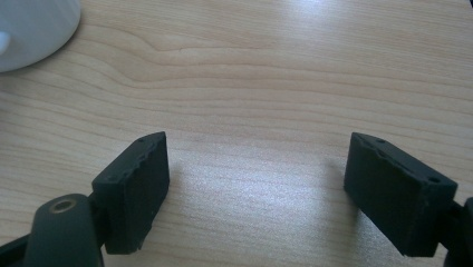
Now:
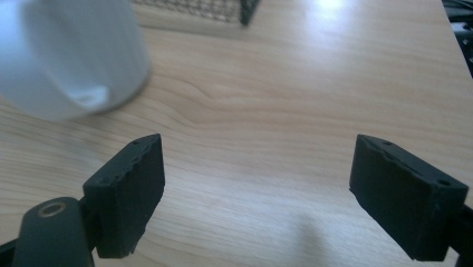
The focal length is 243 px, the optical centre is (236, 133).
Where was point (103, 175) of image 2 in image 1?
on the gripper
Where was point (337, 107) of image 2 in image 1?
[315, 57]
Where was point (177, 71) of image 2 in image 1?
[118, 20]
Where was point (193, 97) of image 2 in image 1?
[136, 50]
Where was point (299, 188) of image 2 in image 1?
[264, 157]
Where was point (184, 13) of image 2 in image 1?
out of view
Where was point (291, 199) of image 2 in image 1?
[254, 172]
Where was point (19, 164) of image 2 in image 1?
out of view
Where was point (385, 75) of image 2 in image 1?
[374, 18]
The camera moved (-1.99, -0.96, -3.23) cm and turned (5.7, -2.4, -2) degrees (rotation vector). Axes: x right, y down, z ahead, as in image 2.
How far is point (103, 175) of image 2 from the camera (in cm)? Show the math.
Match in image 1: it moves with the camera, so can't triangulate
Depth by eye ≈ 6.5 cm
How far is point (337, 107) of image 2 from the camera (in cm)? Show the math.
Match in image 1: (315, 57)
Lens distortion: small
Without the rotation = (315, 57) rotated by (-5.7, 2.4, 2) degrees = (326, 85)
Disparity in y = 85 - 107 = -22 px
Pixels from centre = 85 - 133 = -48 px
Depth = (focal length * move down - pixels from centre * move ahead) / disparity = (243 * (-0.96) - (-48) * (-3.23)) / (-22) = (-233.28 - 155.04) / (-22) = -388.32 / (-22) = 17.7 cm
